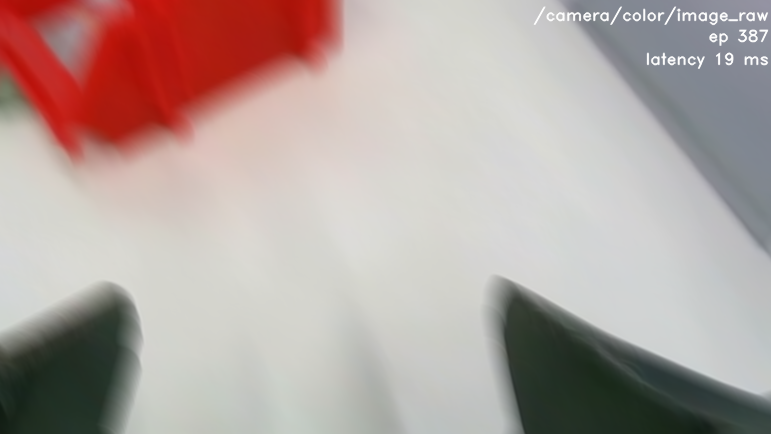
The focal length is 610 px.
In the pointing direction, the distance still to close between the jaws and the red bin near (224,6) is 0.190m.
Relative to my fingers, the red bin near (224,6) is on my left.
